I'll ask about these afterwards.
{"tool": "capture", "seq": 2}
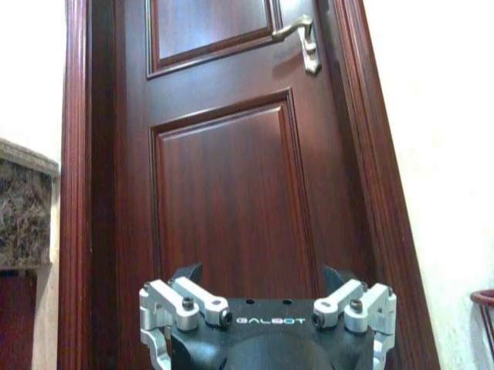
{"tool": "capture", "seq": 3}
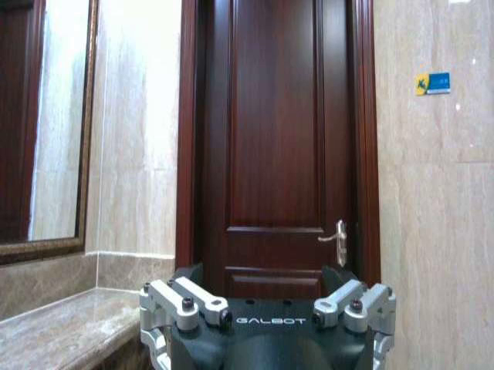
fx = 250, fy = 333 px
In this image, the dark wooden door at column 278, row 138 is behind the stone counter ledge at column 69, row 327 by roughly 17.5 inches.
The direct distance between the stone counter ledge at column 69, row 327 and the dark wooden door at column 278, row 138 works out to 36.8 inches.
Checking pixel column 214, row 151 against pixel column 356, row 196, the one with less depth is pixel column 356, row 196.
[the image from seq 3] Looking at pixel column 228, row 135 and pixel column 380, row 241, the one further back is pixel column 228, row 135.
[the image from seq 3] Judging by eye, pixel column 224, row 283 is 45.6 inches from the camera.
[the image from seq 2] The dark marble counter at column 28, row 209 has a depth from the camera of 24.0 inches.
